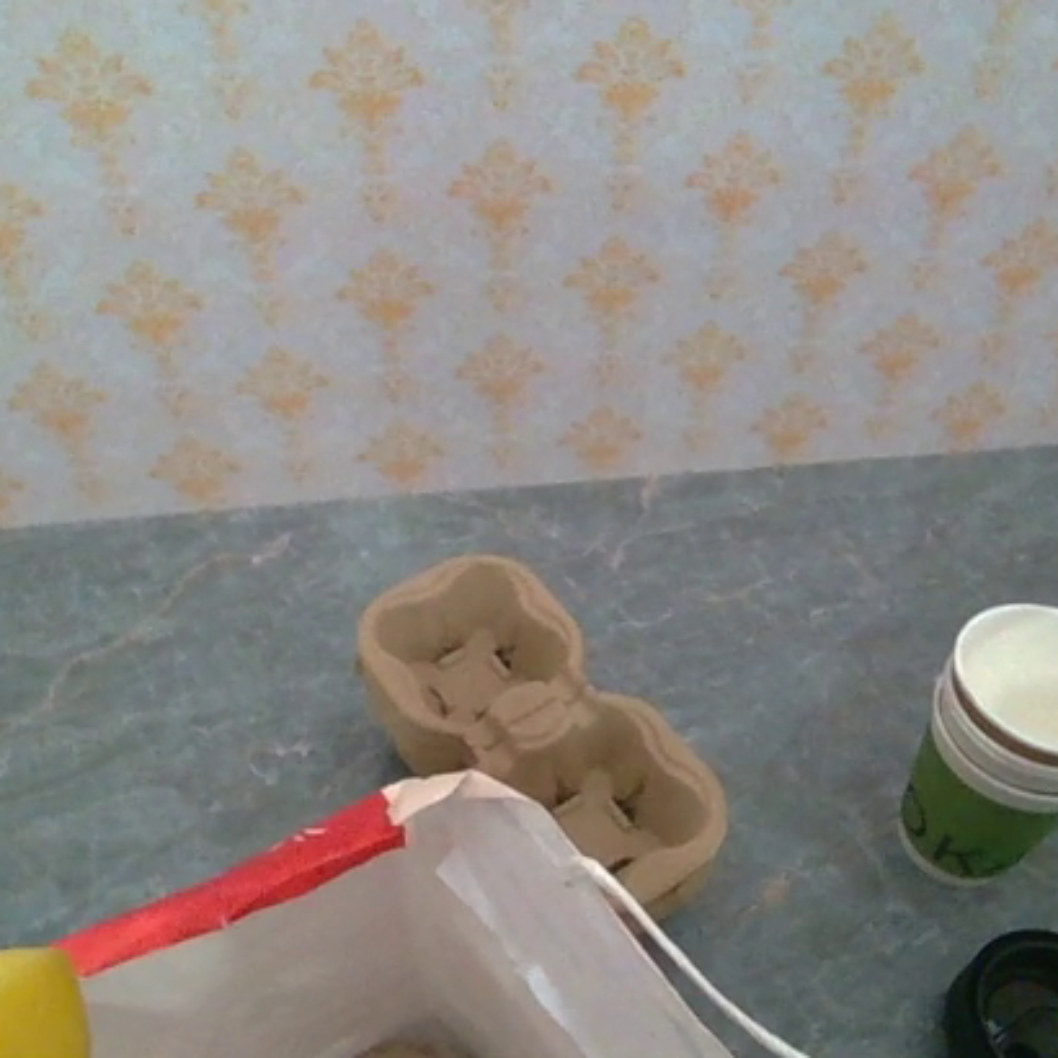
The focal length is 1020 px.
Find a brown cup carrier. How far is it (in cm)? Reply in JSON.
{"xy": [470, 651], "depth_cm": 57.0}
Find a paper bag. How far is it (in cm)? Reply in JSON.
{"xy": [429, 917], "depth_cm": 34.1}
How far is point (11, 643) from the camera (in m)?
0.634
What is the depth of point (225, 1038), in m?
0.351
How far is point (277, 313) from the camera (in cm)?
62.6
